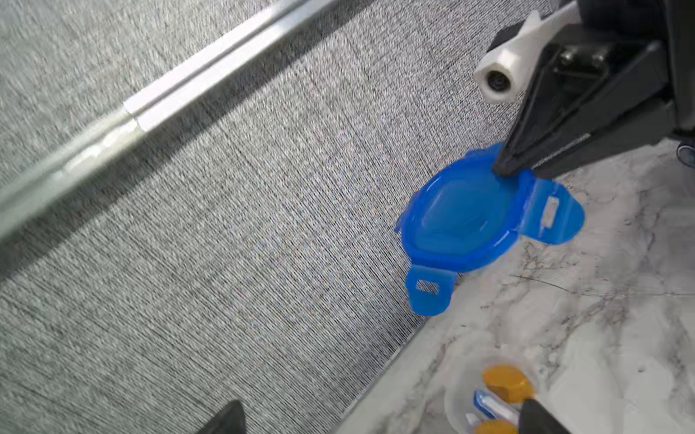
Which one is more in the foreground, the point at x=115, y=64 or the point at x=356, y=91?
The point at x=115, y=64

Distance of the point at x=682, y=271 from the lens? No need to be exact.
12 in

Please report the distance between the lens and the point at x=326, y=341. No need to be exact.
20 in

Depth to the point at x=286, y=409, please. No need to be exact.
19 in

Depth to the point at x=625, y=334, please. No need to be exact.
12 in

